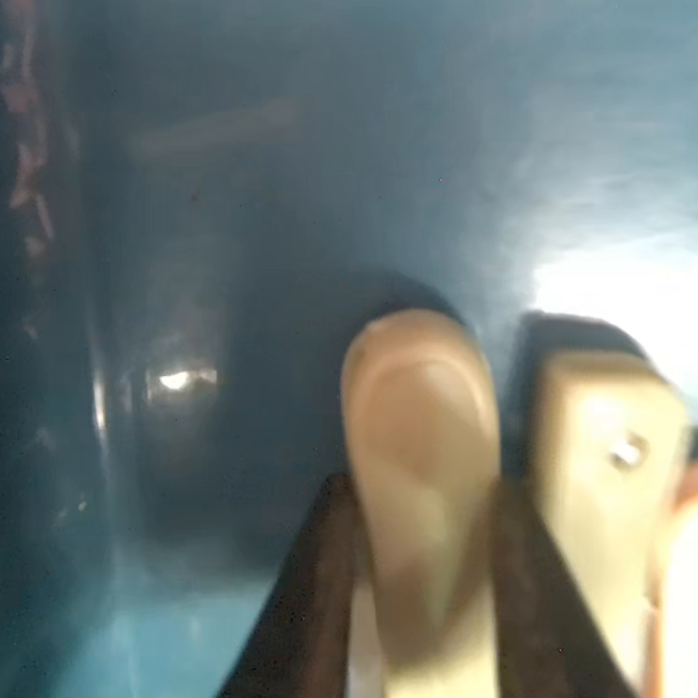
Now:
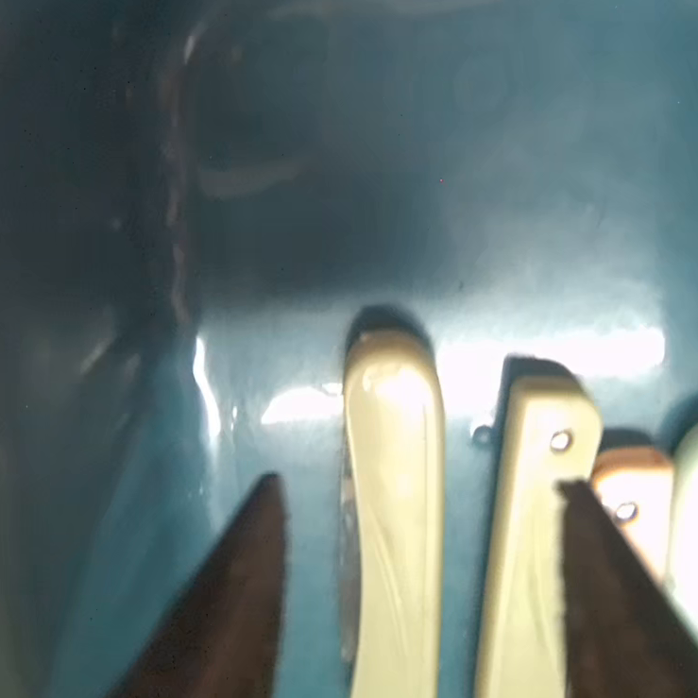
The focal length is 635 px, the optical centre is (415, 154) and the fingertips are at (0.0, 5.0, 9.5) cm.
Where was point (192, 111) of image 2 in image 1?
out of view
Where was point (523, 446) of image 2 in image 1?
[570, 457]
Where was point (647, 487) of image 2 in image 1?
out of view
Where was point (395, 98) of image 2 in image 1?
out of view
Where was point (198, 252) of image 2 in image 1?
[68, 134]
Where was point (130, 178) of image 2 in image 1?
out of view
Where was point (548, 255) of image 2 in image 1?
[624, 162]
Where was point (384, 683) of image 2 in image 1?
out of view
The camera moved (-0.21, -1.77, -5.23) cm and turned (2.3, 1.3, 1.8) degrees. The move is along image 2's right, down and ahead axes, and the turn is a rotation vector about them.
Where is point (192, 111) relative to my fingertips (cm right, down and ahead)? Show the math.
Same point in image 1: out of view, so can't triangulate
Estimated depth: about 13.3 cm
Right of the camera = (x - centre x) * depth / focal length = (192 - 415) * 13.3 / 635 = -4.7 cm
Down from the camera = (y - centre y) * depth / focal length = (111 - 154) * 13.3 / 635 = -0.9 cm
From the fingertips = (right, down, depth) - fingertips = (-4.7, -0.9, 13.3) - (0.0, 5.0, 9.5) = (-4.7, -5.9, 3.8) cm
Would the fingertips close on that exact spot? no
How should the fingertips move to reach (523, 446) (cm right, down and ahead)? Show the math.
Same point in image 1: (570, 457)
Lens distortion: small
Corrected for the turn = (570, 457) rotated by (-2.3, -1.3, -1.8) degrees = (568, 482)
Parallax in x = 568 - 523 = 45 px
Pixels from centre = 568 - 415 = 153 px
Depth = (focal length * move right - pixels from centre * move ahead) / parallax = (635 * (-0.21) - 153 * (-5.23)) / 45 = (-133.35 - (-800.19)) / 45 = 666.84 / 45 = 14.8 cm
Right of the camera: about 2.5 cm
Down from the camera: about 6.4 cm
From the fingertips = (right, down, depth) - fingertips = (2.5, 6.4, 14.8) - (0.0, 5.0, 9.5) = (2.5, 1.4, 5.3) cm
Would the fingertips close on that exact spot? no
